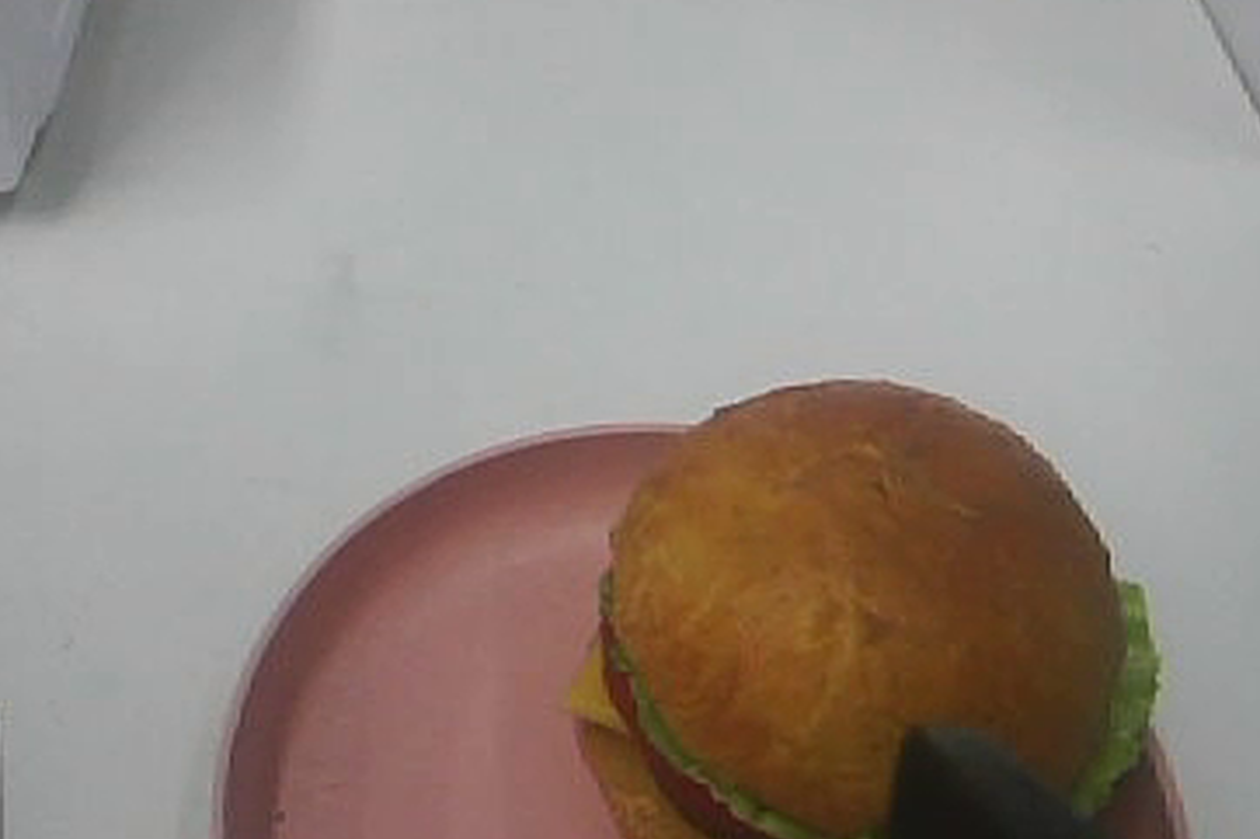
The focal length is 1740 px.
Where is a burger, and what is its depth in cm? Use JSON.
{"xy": [868, 663], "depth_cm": 31.7}
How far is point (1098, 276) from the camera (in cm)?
52.3
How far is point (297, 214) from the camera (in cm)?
54.0
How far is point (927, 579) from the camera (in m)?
0.322
